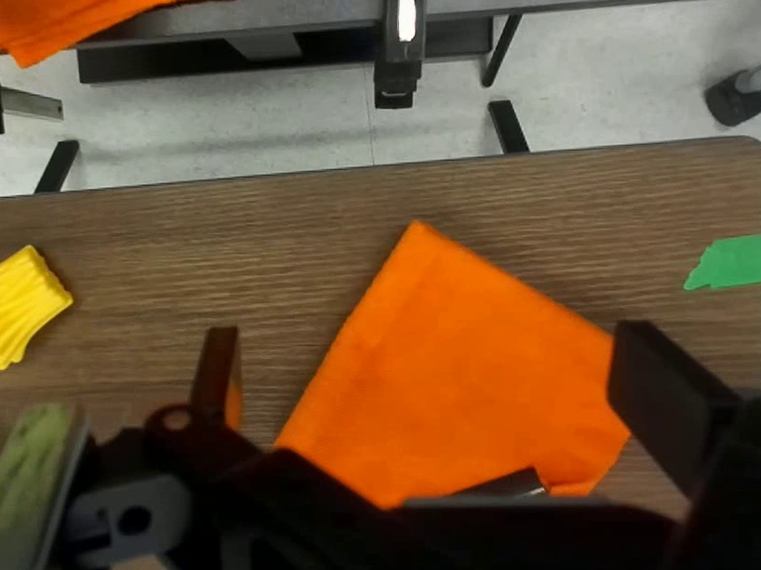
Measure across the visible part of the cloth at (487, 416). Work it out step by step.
Real span ≈ 15.1 cm
Opposite edges: (341, 329), (598, 483)
Apparent span = √((598 − 341)² + (483 − 329)²) = 300 px
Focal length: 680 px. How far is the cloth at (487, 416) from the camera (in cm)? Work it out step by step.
Depth = focal length × real span ÷ apparent span = 680 × 15.1 ÷ 300 = 34.2 cm
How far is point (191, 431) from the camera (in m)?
0.113
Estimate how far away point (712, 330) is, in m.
0.343
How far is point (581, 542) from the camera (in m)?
0.090
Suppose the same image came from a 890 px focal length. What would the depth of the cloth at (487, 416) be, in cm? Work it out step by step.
Depth = focal length × real span ÷ apparent span = 890 × 15.1 ÷ 300 = 44.8 cm
